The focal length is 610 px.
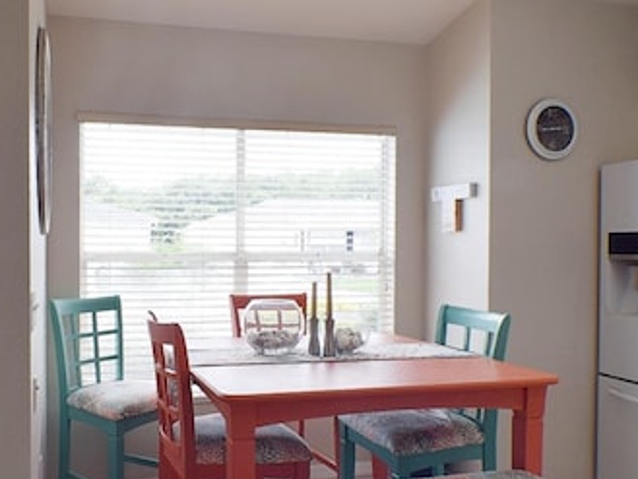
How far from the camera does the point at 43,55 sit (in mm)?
2139

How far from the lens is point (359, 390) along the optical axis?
1.82 meters

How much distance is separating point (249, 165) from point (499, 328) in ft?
5.31

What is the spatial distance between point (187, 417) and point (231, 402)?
0.36 metres

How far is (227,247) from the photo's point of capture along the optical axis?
3.39 metres

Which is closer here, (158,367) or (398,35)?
(158,367)

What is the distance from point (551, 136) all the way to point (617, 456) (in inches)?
64.4

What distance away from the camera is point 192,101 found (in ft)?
10.7

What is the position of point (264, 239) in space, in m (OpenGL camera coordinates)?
(-0.32, 0.00, -3.47)

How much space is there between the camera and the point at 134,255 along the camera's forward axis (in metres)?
3.19

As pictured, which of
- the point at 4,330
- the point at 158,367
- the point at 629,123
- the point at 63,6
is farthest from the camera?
the point at 629,123

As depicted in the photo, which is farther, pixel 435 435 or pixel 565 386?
pixel 565 386

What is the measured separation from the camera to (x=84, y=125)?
308 centimetres

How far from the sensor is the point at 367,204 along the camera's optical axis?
12.2ft

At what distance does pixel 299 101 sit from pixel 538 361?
6.12ft

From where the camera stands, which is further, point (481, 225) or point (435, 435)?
point (481, 225)

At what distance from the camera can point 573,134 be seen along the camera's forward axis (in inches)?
133

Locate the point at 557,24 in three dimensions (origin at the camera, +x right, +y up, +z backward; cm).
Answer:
(118, 109, -339)

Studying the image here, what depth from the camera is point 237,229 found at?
3413 mm

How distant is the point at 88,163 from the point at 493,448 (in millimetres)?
2321

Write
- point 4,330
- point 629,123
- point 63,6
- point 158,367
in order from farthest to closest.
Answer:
point 629,123, point 63,6, point 158,367, point 4,330

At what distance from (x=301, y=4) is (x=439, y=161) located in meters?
1.17

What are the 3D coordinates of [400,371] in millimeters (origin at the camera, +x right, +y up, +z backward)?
(262, -445, -2115)
